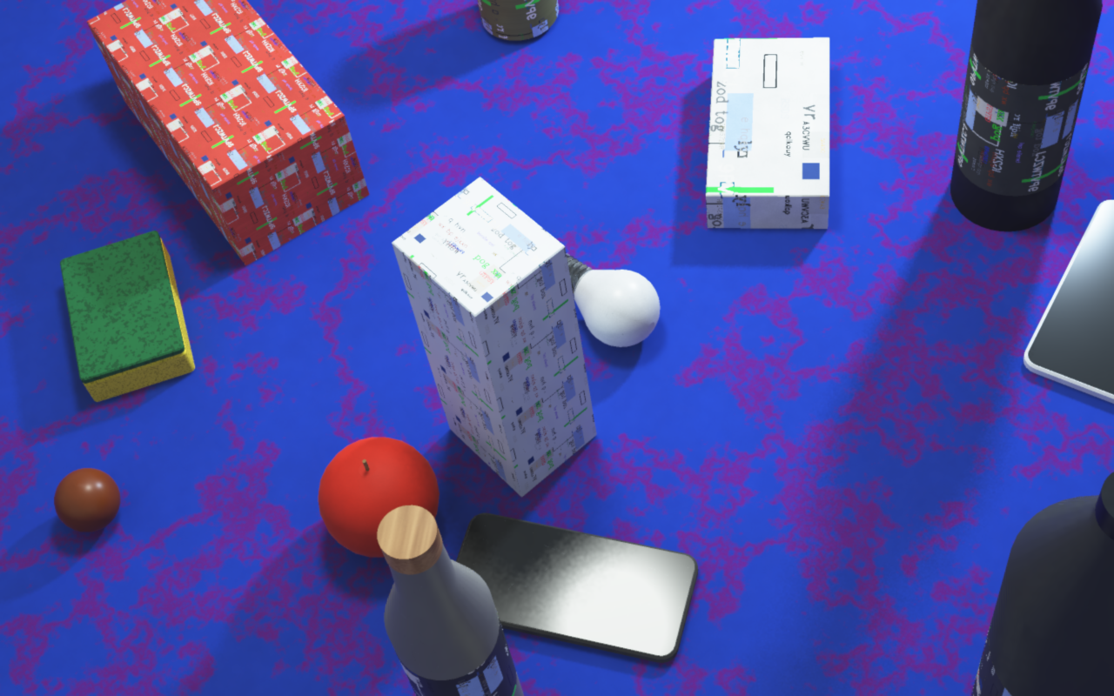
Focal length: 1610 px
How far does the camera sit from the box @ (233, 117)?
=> 116.4 cm
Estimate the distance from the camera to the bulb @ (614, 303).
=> 108.5 cm
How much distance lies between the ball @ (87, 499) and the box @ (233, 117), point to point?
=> 29.7 cm
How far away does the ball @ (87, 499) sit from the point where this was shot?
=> 105.5 cm
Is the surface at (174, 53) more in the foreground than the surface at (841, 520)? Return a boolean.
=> false
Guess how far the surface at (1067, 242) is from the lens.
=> 113.4 cm
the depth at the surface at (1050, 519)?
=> 73.7 cm
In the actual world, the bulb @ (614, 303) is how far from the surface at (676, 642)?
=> 23.5 cm
